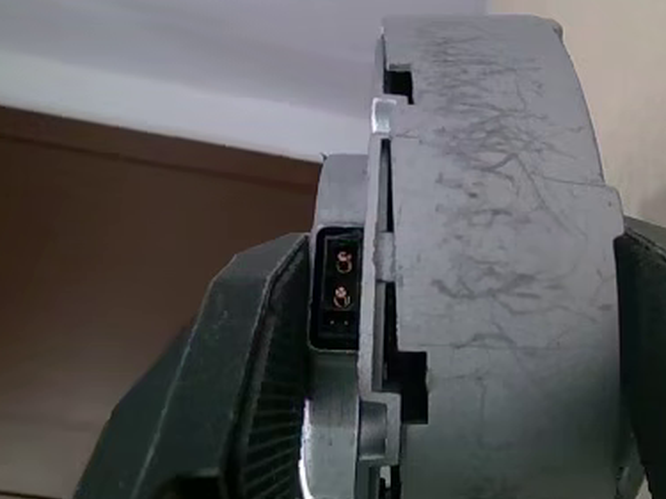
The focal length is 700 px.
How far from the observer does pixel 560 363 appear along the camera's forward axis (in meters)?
0.082

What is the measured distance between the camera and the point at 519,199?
0.088 metres

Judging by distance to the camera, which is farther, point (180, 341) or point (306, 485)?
point (306, 485)

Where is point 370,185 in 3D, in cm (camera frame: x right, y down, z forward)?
(0.5, -0.9, 9.3)

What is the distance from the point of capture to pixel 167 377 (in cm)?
7.1

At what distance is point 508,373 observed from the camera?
8.1cm

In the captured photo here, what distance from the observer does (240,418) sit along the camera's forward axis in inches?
2.65

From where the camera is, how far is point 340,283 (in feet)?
0.308

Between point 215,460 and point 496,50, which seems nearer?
point 215,460

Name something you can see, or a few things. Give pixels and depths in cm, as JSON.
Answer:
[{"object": "motor housing", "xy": [340, 345], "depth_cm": 9.1}]

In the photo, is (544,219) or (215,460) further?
(544,219)

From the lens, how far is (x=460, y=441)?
0.268 feet

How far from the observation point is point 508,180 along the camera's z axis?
0.295ft

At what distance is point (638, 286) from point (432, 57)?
0.047 metres

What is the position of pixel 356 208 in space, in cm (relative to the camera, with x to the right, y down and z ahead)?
(0.3, -0.6, 10.2)

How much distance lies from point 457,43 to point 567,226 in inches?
1.51
